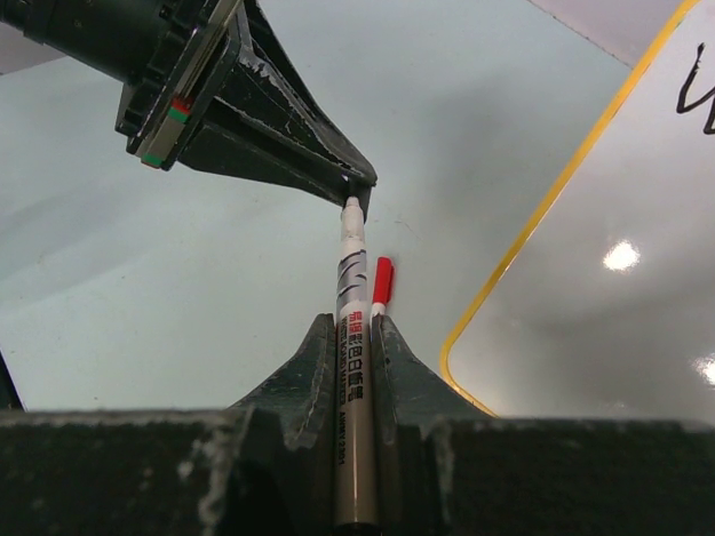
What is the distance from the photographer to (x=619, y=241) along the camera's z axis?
0.916 feet

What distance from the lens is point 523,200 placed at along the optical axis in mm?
457

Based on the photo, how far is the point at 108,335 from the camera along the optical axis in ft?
1.148

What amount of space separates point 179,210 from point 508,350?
28.7cm

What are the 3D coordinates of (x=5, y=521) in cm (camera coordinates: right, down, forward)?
(-2.2, 1.6, 3.0)

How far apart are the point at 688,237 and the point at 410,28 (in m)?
0.449

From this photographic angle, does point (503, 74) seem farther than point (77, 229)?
Yes

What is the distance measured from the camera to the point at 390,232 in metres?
0.422

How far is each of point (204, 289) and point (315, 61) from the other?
30.8 cm

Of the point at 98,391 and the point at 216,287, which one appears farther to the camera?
the point at 216,287

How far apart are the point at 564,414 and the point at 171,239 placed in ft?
1.039

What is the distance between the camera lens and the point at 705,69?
25.5 cm

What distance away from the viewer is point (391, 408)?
8.0 cm

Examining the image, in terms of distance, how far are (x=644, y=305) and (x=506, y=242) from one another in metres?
0.160

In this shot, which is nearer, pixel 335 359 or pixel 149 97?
pixel 335 359

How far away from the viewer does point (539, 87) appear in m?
0.558

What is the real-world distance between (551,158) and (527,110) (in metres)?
0.073

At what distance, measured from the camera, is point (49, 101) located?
0.478 meters

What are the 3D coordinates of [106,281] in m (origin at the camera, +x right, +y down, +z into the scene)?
(-0.191, 0.011, 0.374)

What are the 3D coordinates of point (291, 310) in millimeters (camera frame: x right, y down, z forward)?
(-50, 32, 372)

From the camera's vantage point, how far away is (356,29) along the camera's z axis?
0.590 metres

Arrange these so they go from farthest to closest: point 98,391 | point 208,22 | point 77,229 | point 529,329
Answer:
point 77,229, point 98,391, point 529,329, point 208,22

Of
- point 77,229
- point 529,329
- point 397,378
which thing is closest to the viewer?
point 397,378
